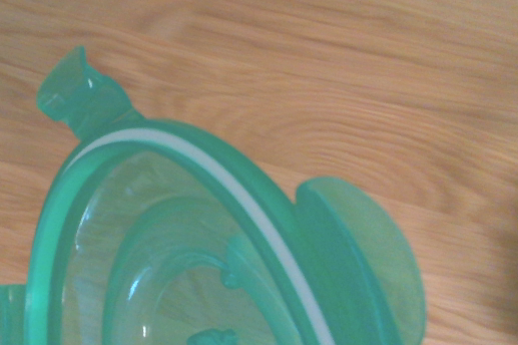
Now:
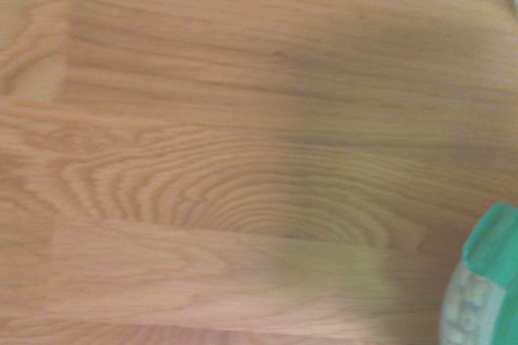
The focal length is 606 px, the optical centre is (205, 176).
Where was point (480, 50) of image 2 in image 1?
out of view
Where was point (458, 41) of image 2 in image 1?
out of view
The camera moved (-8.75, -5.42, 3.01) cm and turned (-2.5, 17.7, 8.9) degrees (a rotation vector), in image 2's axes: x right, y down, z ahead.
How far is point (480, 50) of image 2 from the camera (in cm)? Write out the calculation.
Same point in image 1: out of view, so can't triangulate
Depth by eye ≈ 38.7 cm
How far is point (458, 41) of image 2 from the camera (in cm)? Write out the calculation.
Same point in image 1: out of view, so can't triangulate
Depth by eye ≈ 38.2 cm
